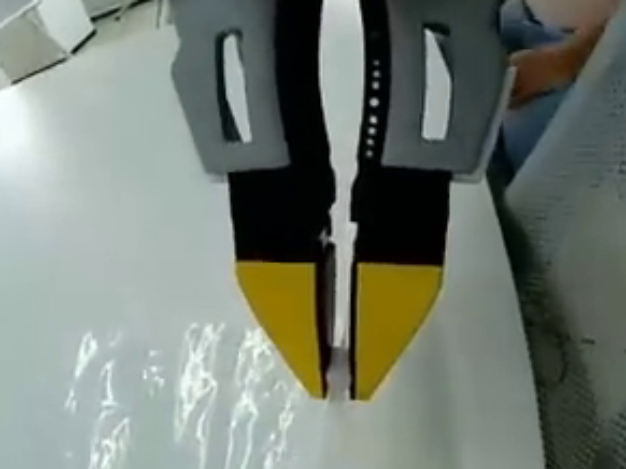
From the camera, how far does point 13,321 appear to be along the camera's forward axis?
0.288m

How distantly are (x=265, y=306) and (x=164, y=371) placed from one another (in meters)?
0.143

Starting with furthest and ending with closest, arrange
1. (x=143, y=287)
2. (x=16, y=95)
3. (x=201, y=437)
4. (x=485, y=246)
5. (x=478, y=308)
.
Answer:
1. (x=16, y=95)
2. (x=143, y=287)
3. (x=485, y=246)
4. (x=478, y=308)
5. (x=201, y=437)

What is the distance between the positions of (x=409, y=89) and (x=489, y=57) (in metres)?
0.020

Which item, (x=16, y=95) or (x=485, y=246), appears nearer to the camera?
(x=485, y=246)

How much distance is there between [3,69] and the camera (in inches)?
106.51

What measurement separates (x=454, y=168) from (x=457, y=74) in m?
0.022

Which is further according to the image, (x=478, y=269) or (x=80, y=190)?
(x=80, y=190)

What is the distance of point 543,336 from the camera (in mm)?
219

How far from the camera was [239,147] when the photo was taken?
107mm

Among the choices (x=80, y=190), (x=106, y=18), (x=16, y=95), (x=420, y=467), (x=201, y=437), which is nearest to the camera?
(x=420, y=467)

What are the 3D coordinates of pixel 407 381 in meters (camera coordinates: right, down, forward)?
(0.045, 0.069, 0.205)

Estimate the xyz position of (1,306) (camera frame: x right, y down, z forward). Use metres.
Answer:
(-0.253, 0.050, 0.304)

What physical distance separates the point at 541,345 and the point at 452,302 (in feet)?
0.180

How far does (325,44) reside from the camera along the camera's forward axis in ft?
1.618

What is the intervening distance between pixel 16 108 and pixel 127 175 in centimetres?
47.9

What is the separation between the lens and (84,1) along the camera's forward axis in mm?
3923

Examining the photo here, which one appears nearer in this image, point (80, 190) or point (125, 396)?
point (125, 396)

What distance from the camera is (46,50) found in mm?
3204

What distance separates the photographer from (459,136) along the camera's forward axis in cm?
10.0

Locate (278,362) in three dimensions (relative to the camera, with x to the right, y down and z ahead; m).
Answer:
(-0.018, 0.065, 0.226)

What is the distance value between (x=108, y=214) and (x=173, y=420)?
20.3 centimetres

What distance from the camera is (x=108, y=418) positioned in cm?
21.9
